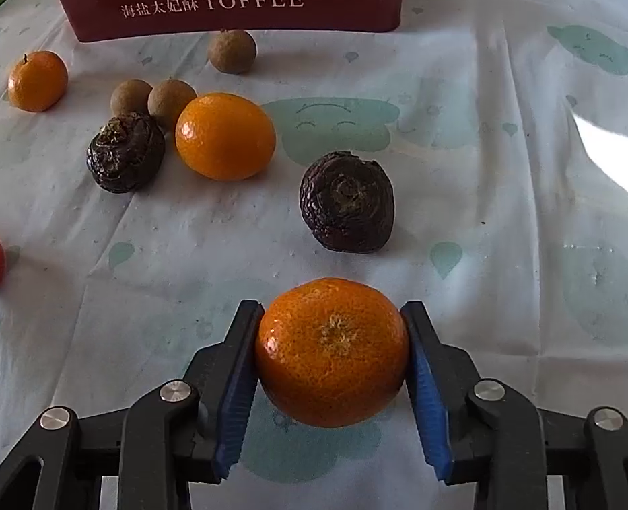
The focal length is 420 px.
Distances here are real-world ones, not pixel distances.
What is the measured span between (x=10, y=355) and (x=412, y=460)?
160mm

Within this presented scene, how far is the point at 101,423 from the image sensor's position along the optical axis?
75mm

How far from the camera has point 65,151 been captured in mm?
187

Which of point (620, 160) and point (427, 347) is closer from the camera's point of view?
point (427, 347)

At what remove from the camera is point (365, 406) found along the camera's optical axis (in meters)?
0.10

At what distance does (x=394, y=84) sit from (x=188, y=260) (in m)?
0.13

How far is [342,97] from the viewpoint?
18.5 cm

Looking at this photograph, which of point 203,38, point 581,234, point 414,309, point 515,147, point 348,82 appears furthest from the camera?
point 203,38

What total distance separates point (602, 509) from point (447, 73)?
0.20 m

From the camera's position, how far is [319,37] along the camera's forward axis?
20.9 cm

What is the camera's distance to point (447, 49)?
0.646 ft

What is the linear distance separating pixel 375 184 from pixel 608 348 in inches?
4.23

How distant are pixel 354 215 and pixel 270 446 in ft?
0.26

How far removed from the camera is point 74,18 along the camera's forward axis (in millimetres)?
214

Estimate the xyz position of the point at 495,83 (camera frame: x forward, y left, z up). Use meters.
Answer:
(0.183, -0.092, 0.086)

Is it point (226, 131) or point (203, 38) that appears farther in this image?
point (203, 38)

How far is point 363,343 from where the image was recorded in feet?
0.32

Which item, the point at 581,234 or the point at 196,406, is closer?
the point at 196,406

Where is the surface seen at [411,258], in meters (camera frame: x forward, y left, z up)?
(0.145, -0.035, -0.002)

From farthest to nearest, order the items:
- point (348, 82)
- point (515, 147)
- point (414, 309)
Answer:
point (348, 82) → point (515, 147) → point (414, 309)

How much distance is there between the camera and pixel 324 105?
0.18 metres

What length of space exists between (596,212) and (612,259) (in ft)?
0.07

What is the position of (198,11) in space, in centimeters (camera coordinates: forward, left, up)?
(20.6, 7.0, 14.1)
